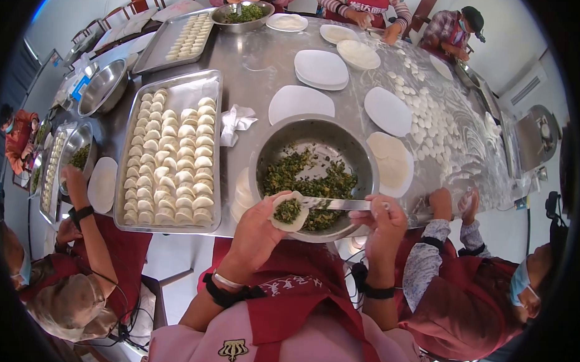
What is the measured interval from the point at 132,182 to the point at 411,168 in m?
0.831

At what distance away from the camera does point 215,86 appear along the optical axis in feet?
1.710

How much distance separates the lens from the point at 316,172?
49.2cm

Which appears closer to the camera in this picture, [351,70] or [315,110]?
[315,110]

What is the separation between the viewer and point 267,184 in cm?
42.6

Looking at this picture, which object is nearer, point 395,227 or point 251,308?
point 251,308

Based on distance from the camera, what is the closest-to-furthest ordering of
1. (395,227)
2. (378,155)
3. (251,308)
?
(251,308) < (395,227) < (378,155)

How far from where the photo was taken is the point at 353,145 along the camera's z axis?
0.458 m

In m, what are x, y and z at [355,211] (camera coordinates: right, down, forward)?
(0.109, 0.052, 0.304)

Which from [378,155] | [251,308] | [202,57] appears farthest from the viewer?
[202,57]

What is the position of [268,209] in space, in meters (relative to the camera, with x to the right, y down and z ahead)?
(-0.033, 0.045, 0.293)

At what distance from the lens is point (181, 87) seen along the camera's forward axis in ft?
1.722

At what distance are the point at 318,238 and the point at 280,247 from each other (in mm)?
157

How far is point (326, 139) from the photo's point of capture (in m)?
0.488

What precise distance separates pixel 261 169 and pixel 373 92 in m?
0.475

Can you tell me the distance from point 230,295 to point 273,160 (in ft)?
1.050

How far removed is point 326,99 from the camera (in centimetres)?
52.8

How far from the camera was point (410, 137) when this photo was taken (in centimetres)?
56.4

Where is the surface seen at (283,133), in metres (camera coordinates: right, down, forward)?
(-0.016, -0.113, 0.447)

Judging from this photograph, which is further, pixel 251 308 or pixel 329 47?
pixel 329 47

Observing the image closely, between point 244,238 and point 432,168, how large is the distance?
655 millimetres

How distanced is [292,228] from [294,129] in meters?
0.244

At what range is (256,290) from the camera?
0.309 metres
